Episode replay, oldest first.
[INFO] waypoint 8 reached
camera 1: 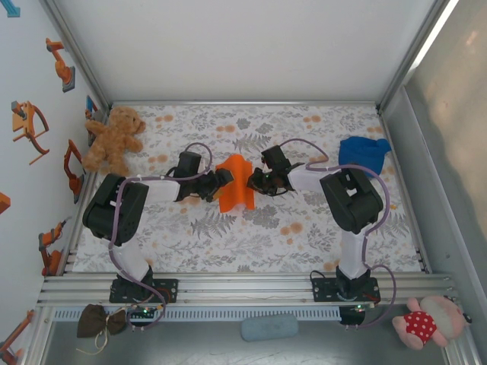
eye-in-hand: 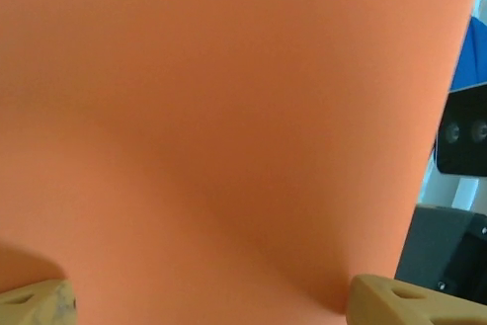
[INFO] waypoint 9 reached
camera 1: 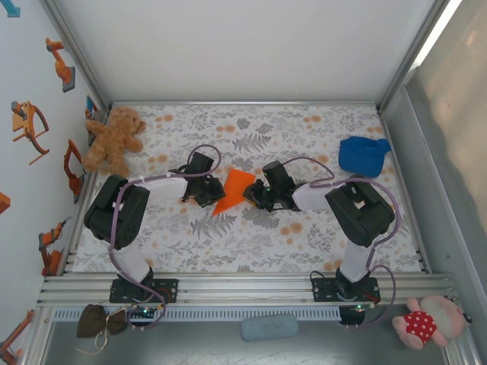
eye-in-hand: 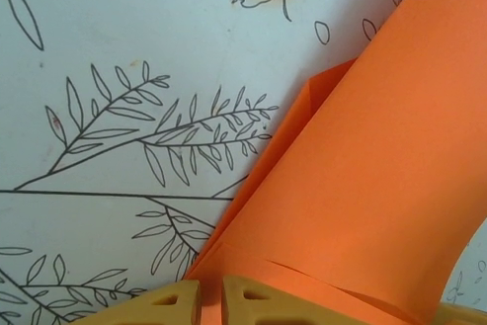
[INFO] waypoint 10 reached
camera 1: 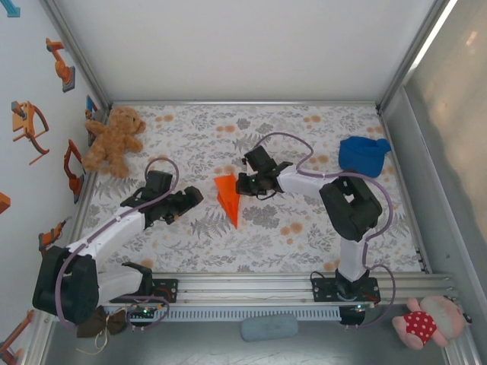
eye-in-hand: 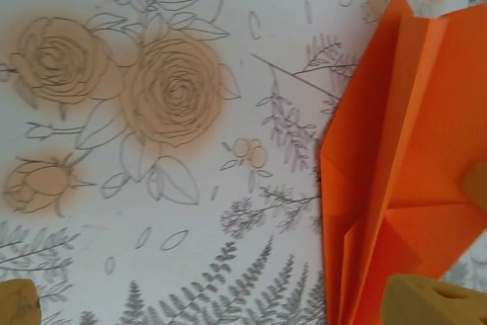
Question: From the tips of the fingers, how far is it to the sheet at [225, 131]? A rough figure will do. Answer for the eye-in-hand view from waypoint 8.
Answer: 40 millimetres

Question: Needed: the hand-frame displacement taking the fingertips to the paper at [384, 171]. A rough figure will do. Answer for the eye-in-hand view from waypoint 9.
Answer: right by 48 millimetres, up by 21 millimetres, forward by 26 millimetres

